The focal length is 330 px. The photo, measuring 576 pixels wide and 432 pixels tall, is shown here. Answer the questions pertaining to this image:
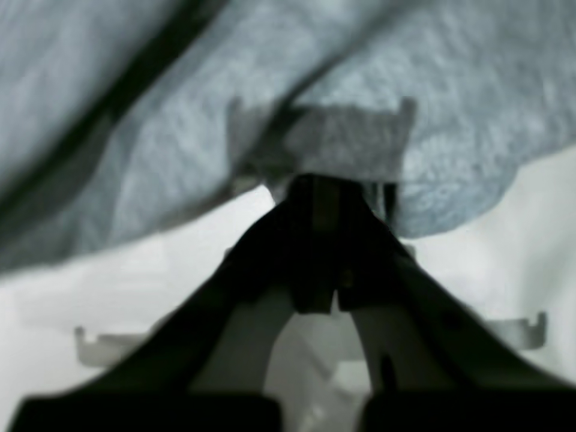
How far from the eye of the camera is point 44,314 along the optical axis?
125mm

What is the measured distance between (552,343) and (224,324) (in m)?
0.136

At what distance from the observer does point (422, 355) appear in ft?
0.190

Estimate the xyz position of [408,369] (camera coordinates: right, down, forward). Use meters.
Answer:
(0.025, 0.032, 0.065)

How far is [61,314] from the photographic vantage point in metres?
0.125

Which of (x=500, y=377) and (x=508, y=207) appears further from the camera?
(x=508, y=207)

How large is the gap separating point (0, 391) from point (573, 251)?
0.224 m

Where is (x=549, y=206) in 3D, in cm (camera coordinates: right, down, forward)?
(9.9, -0.4, 11.4)

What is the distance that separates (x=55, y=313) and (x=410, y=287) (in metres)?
0.125

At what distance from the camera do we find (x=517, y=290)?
4.71 inches

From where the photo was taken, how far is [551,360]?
12.2 centimetres

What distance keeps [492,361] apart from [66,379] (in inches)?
5.70

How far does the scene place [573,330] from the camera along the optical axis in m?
0.119

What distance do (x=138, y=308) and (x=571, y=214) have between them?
0.542 feet

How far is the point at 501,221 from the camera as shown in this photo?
11.6 centimetres

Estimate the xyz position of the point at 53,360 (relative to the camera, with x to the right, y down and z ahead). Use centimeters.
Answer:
(-8.6, 5.4, 12.7)

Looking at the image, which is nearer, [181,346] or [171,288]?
[181,346]

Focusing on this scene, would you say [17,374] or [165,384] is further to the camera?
[17,374]

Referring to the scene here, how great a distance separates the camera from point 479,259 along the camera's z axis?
0.391ft

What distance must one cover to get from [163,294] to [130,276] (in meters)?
0.013

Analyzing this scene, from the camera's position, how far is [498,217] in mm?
116
